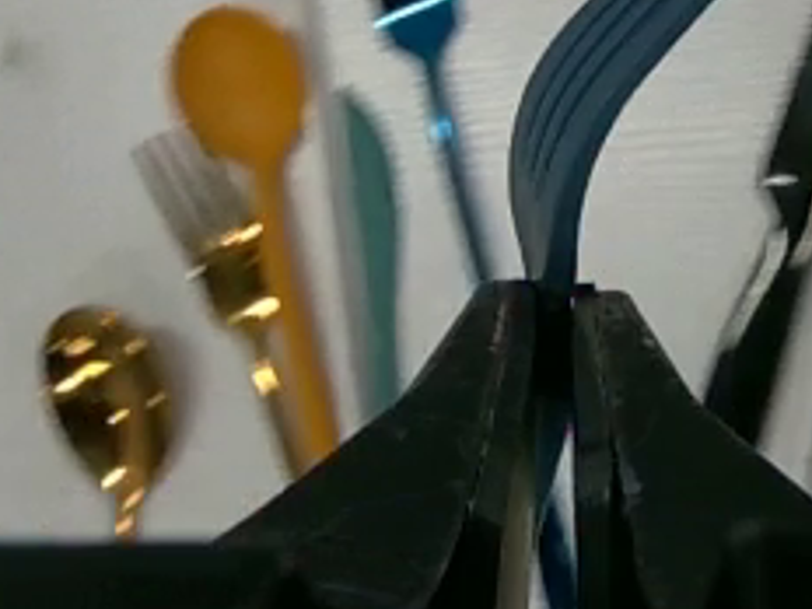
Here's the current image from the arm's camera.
1. Ranking the objects by how close they appear to the image's bottom edge, closest first, does the gold spoon at [110, 400] rank above the gold fork at [201, 208]?
yes
2. To slide the gold fork at [201, 208] toward the centre of the photo, which side of it should I push, right or left?
left
